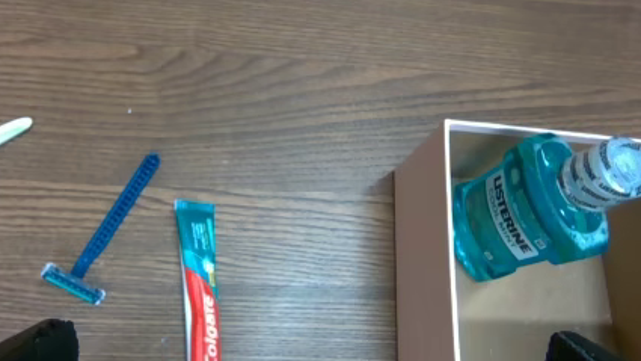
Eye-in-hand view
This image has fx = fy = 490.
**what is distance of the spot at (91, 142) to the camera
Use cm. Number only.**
37.0

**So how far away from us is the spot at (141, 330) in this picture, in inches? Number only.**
13.3

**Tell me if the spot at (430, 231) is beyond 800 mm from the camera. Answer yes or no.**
No.

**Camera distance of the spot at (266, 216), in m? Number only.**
0.378

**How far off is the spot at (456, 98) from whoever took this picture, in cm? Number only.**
44.2

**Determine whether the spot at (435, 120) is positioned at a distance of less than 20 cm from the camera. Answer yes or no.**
No.

